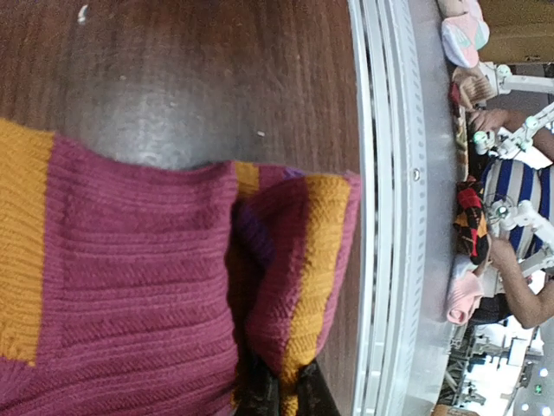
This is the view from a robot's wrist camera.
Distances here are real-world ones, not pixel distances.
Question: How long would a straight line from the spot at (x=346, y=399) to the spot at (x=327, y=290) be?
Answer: approx 13.7 cm

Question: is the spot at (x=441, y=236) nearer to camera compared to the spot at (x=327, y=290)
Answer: No.

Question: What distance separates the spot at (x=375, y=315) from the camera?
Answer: The depth is 18.2 cm.

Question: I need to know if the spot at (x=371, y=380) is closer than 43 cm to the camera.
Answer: Yes.

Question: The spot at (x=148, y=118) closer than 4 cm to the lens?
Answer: No.

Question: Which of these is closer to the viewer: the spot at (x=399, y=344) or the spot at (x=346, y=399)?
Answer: Going with the spot at (x=346, y=399).

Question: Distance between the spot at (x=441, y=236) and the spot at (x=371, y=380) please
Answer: ~20.4 cm

